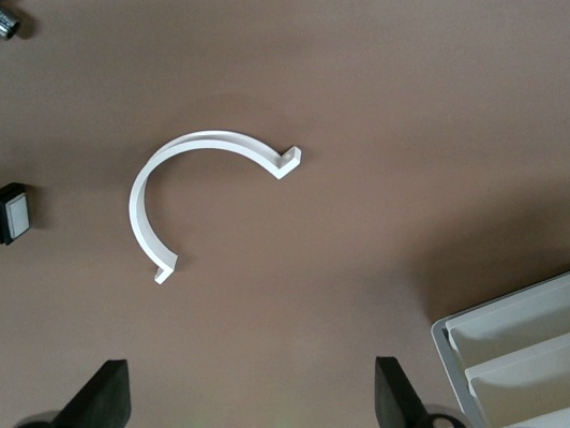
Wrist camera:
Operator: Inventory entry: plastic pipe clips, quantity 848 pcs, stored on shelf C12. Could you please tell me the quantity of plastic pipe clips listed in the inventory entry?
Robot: The listed quantity is 848 pcs.
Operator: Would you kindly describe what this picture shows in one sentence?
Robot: A white C-shaped piece lies on a plain brownish surface, with two dark gripper fingers at the bottom edge, part of a pale divided tray at the lower right, and two small objects partly visible at the left edge.
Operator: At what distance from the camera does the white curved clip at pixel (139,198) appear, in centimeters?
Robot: 38.3 centimetres.
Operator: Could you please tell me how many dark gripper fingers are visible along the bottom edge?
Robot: Two
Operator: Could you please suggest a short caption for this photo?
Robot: White curved clip on a brown surface
